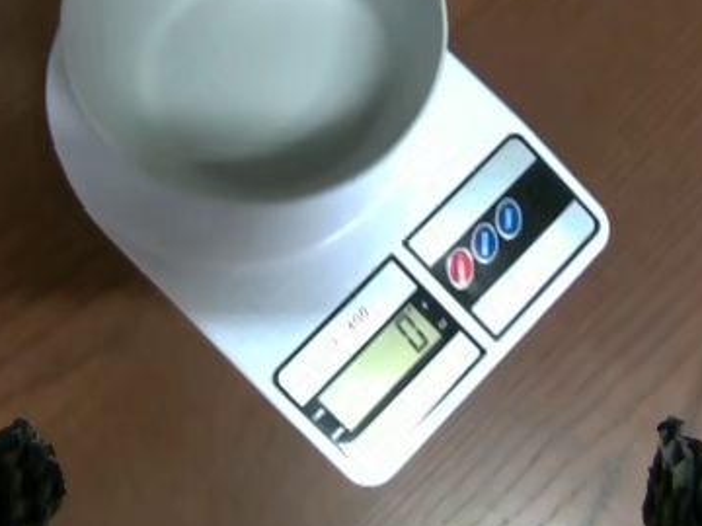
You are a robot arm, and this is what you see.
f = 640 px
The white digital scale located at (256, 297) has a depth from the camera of 9.6 inches.
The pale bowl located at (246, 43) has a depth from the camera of 9.4 inches.
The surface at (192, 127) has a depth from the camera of 9.1 inches.
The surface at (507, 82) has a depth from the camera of 11.2 inches.
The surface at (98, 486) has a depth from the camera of 10.0 inches.
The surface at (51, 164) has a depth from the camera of 10.6 inches.
